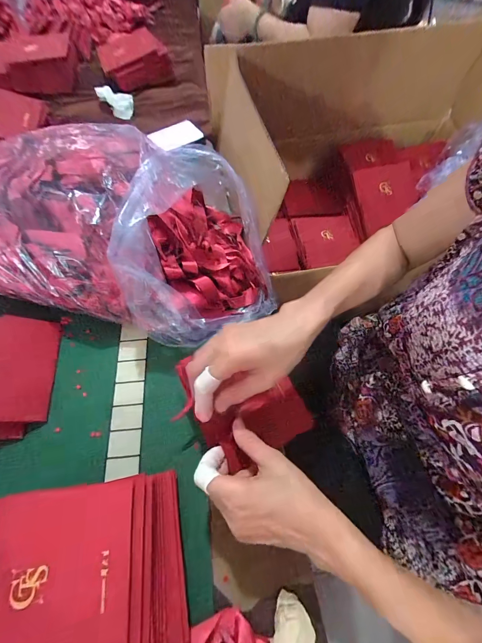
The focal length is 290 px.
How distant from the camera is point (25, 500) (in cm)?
27.7

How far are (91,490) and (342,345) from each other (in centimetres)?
40.4

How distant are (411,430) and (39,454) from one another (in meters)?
0.452

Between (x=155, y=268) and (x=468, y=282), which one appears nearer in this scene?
(x=468, y=282)

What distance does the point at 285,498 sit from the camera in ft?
0.802

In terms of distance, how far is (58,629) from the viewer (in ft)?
0.750

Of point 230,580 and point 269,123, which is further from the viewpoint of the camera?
point 269,123

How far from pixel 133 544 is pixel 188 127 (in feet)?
2.427

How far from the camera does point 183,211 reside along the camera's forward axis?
1.309ft

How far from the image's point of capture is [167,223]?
41.2 centimetres

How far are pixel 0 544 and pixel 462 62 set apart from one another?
109.3 centimetres

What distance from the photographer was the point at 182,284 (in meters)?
0.403

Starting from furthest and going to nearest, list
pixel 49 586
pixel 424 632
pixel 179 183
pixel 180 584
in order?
pixel 179 183 → pixel 180 584 → pixel 49 586 → pixel 424 632

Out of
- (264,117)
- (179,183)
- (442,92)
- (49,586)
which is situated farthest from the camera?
(442,92)

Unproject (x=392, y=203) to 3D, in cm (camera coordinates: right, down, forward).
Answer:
(36.6, -28.5, 70.1)

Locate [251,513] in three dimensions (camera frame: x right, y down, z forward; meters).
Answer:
(0.008, 0.159, 0.240)

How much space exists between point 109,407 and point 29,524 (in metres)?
0.140

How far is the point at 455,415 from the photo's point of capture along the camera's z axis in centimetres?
24.9

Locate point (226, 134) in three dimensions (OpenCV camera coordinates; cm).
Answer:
(-2.7, -34.3, 53.4)

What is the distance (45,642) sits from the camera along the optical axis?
225mm

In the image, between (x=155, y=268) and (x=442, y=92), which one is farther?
(x=442, y=92)

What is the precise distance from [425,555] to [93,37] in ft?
4.799

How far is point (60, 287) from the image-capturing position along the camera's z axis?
0.382 m
